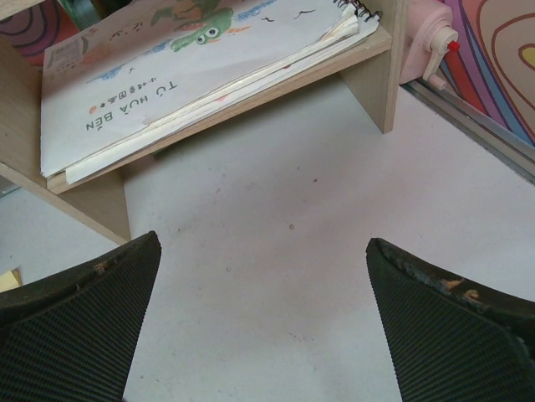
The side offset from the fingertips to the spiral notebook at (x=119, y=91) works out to 0.128 meters left.
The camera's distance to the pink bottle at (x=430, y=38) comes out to 0.359 meters.
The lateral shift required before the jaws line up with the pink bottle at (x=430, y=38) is 0.178 meters right.
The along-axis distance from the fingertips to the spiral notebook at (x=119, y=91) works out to 0.175 meters.
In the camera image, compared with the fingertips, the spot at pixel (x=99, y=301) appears lower.
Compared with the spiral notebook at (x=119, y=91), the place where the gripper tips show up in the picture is lower.
